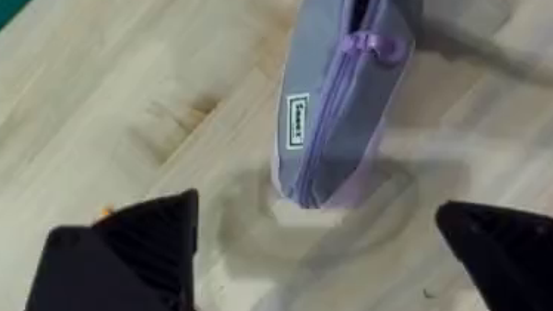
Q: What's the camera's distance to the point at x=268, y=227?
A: Roughly 0.443 meters.
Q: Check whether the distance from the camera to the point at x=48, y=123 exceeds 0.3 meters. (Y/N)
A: Y.
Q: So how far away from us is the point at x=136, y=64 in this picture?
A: Roughly 0.464 meters.
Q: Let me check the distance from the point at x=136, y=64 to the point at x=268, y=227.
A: Roughly 0.182 meters.
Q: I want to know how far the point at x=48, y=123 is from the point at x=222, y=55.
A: Roughly 0.170 meters.
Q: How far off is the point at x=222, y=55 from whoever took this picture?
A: Roughly 0.458 meters.
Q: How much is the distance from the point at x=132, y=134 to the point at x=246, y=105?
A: Roughly 0.102 meters.
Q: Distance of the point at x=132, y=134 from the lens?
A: Roughly 0.458 meters.
